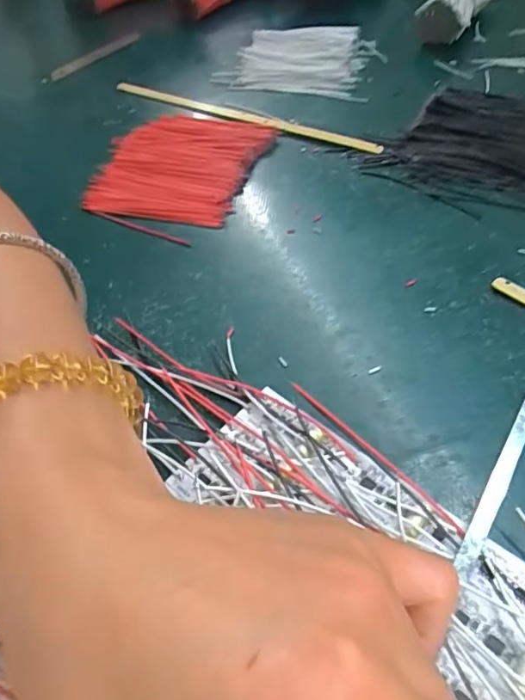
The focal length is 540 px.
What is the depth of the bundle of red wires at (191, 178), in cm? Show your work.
Edges: (82, 206), (276, 133)
Physical size ≈ 12.4 cm
Size in pixels = √((276 − 82)² + (206 − 133)²) = 207 px
Distance = focal length × physical size / size in pixels = 540 × 12.4 / 207 = 32.3 cm
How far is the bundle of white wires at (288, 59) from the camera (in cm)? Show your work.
Edges: (212, 80), (385, 58)
Physical size ≈ 12.2 cm
Size in pixels = √((385 − 212)² + (80 − 58)²) = 174 px
Distance = focal length × physical size / size in pixels = 540 × 12.2 / 174 = 37.9 cm
